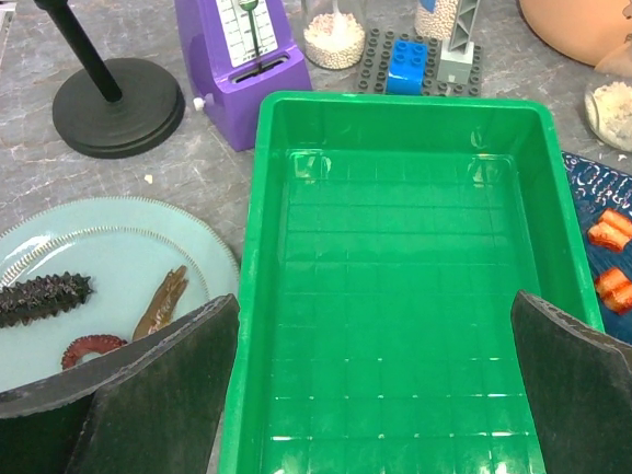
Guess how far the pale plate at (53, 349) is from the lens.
36.8 cm
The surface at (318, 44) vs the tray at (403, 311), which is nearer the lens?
the tray at (403, 311)
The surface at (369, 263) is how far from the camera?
38.9 cm
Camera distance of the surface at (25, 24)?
54.4 cm
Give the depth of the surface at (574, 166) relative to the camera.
39.7 cm
